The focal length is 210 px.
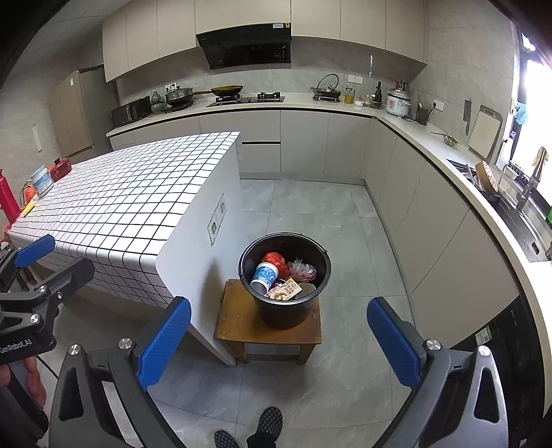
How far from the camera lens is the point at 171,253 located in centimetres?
36.8

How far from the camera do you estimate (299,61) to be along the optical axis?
1.633 m

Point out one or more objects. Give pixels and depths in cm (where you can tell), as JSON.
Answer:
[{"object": "blue-and-white paper cup", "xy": [264, 276], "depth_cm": 59.1}, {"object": "clear plastic bag", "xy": [303, 271]}, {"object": "printed wrapper", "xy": [286, 289], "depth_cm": 58.7}, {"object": "red bag", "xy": [275, 260], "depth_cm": 63.5}, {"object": "sink", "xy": [518, 214]}]

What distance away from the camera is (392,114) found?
5.135 ft

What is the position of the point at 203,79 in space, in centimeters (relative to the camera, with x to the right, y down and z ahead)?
(-84.9, -179.0, 179.3)

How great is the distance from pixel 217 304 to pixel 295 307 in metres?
0.314

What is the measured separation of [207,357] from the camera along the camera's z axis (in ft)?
3.092

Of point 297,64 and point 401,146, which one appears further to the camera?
point 297,64

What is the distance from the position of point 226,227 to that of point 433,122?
6.618 ft

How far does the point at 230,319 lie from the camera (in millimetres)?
684

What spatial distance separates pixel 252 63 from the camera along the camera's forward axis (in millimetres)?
1648

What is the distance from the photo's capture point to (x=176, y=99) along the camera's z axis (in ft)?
5.526

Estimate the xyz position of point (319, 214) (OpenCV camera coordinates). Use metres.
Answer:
(0.342, -0.194, 1.741)

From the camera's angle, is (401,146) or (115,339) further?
(401,146)

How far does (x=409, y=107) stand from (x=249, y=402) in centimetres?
254.8

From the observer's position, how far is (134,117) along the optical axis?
1.738 m

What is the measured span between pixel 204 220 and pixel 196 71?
7.462 feet

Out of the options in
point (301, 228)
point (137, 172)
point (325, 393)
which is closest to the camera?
point (137, 172)
